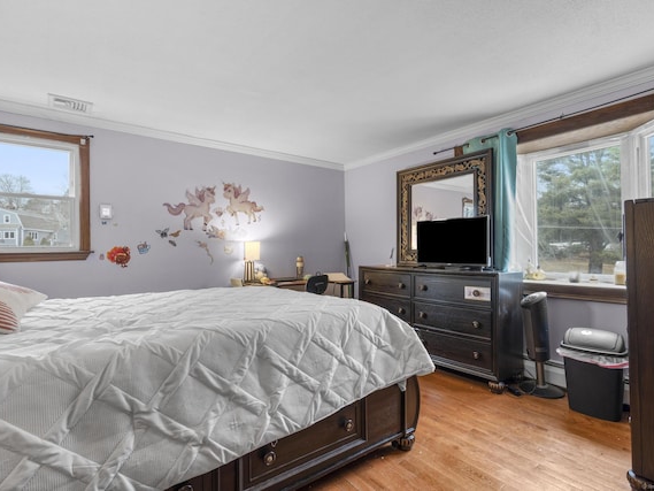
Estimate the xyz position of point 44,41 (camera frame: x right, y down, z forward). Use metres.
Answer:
(-1.72, -1.24, 2.14)

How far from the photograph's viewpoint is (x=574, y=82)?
8.55ft

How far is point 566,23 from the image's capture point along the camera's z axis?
1.91 meters

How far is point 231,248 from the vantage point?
13.9 feet

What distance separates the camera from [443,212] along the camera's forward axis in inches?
147

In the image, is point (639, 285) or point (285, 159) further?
point (285, 159)

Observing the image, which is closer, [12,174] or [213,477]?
[213,477]

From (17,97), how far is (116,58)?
1.33 metres

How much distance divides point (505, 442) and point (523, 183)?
7.85ft

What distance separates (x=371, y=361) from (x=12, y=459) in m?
1.34

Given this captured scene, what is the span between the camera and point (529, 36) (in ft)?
6.68

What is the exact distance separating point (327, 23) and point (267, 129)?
1857 millimetres

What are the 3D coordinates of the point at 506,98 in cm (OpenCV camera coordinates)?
(153, -125, 290)

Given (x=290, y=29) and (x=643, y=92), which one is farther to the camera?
(x=643, y=92)

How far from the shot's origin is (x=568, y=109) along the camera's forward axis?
2.87 meters

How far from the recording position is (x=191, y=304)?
1991 millimetres

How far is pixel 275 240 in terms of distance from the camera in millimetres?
4599

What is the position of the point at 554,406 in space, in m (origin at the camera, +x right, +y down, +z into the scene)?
(1.69, 1.19, 2.52)

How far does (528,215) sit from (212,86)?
10.1 feet

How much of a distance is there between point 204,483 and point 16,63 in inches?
115

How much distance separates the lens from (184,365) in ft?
3.97

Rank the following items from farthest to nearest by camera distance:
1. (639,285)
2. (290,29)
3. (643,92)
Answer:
(643,92) → (290,29) → (639,285)

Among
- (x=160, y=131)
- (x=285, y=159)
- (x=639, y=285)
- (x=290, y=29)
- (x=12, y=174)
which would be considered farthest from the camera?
(x=285, y=159)
